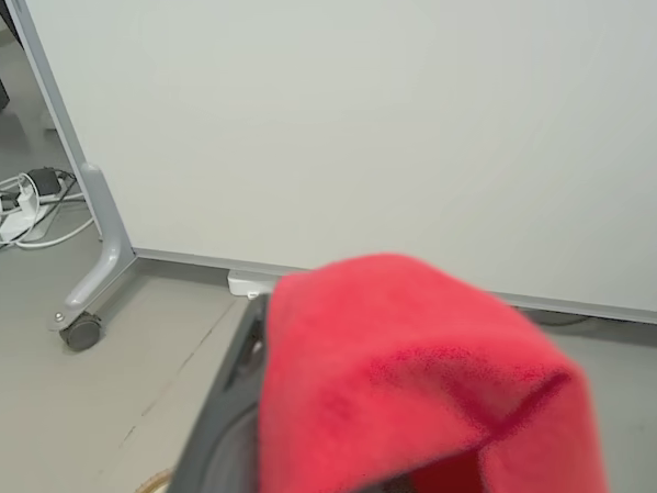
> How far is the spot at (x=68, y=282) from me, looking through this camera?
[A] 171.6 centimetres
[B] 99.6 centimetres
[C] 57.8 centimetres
B
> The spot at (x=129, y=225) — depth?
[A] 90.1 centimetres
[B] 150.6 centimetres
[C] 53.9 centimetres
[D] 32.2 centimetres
A
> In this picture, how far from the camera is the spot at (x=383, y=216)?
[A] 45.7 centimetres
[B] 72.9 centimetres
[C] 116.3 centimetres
B
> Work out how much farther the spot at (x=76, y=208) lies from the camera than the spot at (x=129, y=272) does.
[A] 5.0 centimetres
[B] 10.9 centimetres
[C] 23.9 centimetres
C
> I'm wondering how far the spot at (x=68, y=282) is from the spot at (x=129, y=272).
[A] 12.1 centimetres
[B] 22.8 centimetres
A
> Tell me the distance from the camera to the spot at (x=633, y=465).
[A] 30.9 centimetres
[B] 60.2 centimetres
B
